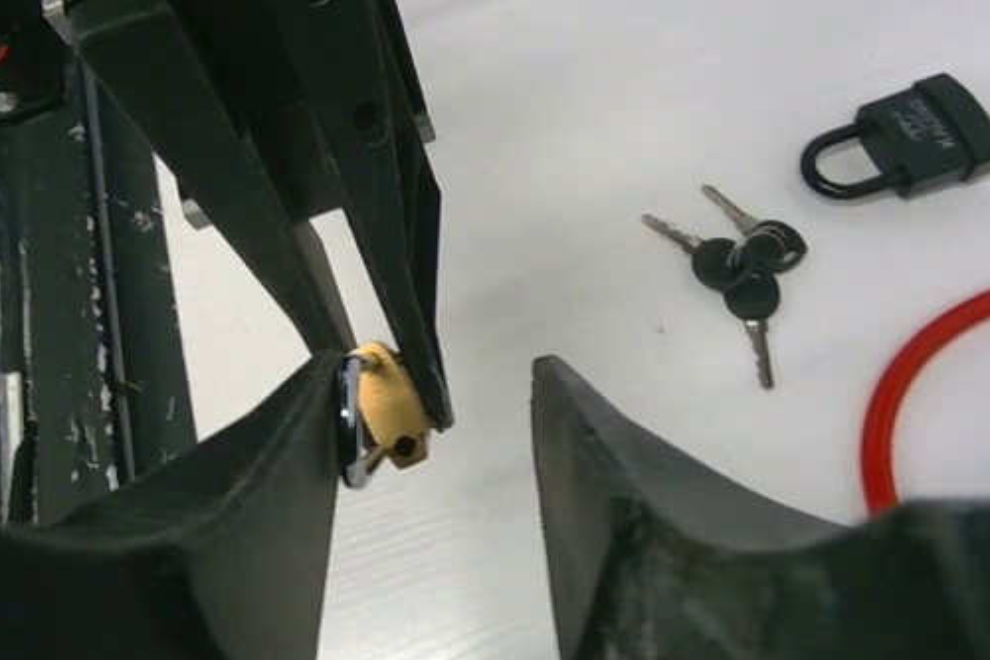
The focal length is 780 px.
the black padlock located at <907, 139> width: 5.4 cm
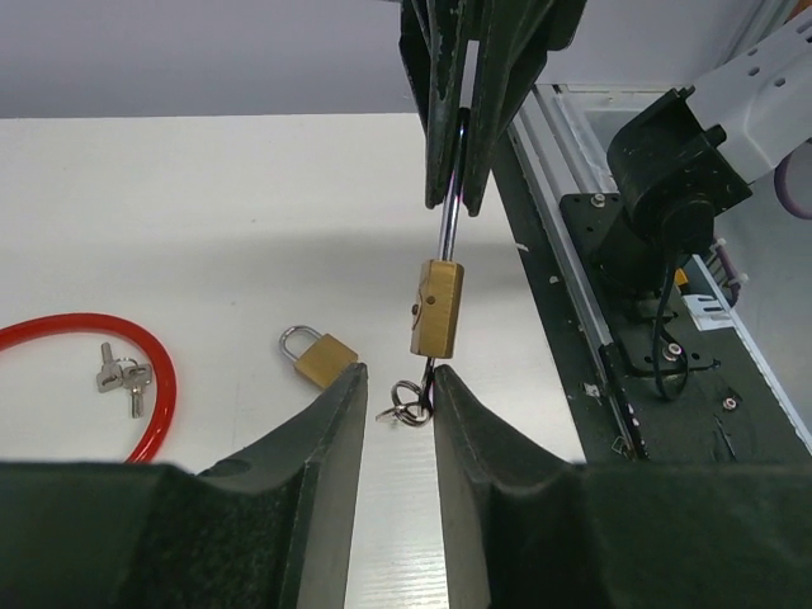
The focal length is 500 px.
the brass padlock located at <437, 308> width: 1.2 cm
